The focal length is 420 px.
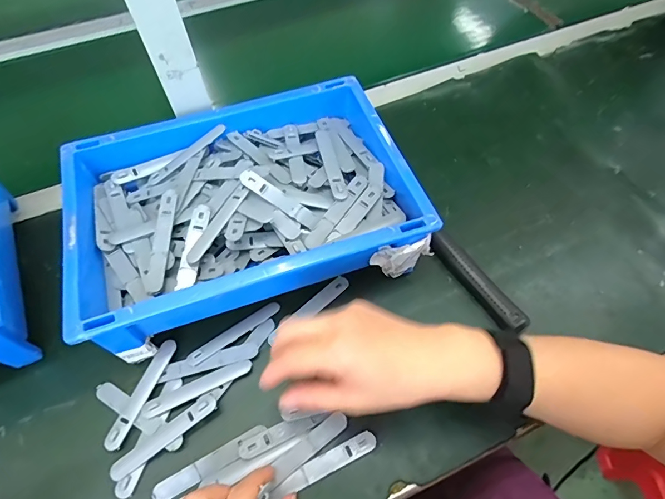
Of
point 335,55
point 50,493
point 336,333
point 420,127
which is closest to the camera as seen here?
point 336,333

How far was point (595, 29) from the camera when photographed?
2.117ft

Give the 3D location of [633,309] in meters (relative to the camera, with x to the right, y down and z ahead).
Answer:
(0.289, 0.058, 0.406)

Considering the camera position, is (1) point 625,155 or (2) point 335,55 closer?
(1) point 625,155

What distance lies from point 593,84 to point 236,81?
6.585ft

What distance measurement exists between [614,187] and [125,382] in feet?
1.846

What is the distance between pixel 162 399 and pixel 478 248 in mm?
331

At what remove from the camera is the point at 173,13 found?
1.200 feet

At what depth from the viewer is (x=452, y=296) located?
41.6 cm

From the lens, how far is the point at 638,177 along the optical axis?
493mm

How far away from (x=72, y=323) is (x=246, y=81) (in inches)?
85.07

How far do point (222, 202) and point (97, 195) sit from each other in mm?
134

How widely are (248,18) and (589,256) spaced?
6.239 ft

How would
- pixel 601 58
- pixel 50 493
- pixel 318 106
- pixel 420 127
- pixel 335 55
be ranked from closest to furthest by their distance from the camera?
pixel 50 493
pixel 318 106
pixel 420 127
pixel 601 58
pixel 335 55

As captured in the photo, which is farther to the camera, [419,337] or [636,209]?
[636,209]

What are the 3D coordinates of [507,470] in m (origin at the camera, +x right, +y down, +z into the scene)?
(0.202, 0.256, 0.488)

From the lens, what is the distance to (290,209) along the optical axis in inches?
15.38

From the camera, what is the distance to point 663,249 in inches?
17.41

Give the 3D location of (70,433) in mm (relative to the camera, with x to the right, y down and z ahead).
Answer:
(-220, 154, 354)

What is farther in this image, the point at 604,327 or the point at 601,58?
the point at 601,58

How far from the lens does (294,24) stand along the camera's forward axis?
1.874 m

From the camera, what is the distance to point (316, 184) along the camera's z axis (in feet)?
1.344

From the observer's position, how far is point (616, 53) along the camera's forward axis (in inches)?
24.35
